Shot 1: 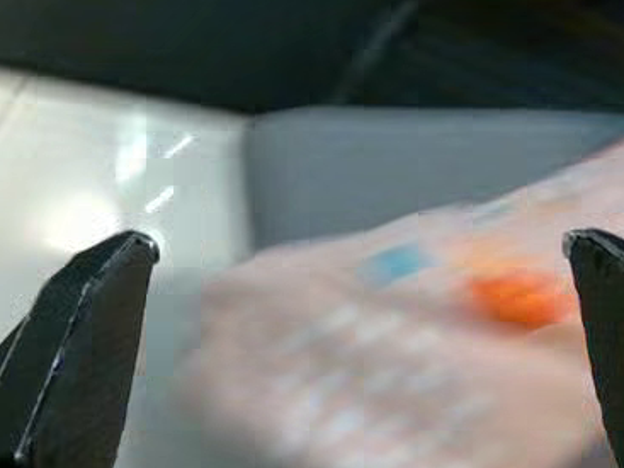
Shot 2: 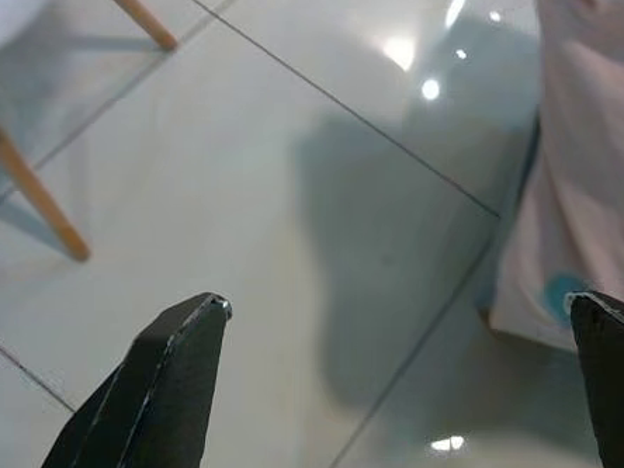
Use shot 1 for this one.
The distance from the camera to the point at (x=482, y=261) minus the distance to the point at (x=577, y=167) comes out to -6.4cm.
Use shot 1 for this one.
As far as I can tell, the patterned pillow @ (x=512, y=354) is 33.0cm from the camera.
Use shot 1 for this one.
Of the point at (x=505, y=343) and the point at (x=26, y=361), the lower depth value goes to the point at (x=26, y=361).
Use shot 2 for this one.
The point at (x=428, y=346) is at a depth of 80.6cm.
